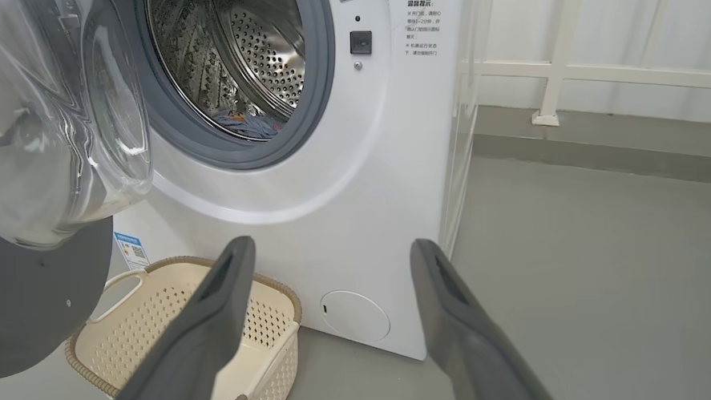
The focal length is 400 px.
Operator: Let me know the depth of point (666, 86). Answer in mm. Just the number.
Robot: 971
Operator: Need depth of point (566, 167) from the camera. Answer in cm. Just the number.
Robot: 103.4
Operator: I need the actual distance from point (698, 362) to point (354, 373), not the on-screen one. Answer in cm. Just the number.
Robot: 46.9
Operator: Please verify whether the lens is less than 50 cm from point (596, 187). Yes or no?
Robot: no
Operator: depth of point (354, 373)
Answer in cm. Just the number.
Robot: 55.7
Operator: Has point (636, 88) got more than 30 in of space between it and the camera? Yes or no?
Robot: yes
